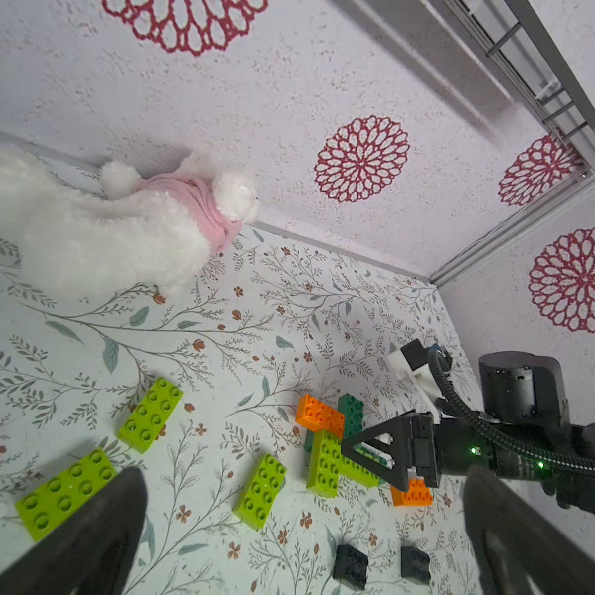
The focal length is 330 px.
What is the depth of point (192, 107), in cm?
46.1
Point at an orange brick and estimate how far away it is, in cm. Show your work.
Location: (318, 416)
Edges: (298, 406), (342, 431)
Size in pixels = √((342 - 298)² + (431 - 406)²) = 51 px
Physical size ≈ 6.9 cm
Distance = focal length · physical size / size in pixels = 330 · 6.9 / 51 = 44.6 cm
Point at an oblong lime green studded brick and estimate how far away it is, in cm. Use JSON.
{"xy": [265, 484], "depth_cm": 36.8}
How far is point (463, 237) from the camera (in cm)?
85.6
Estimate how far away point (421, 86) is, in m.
0.50
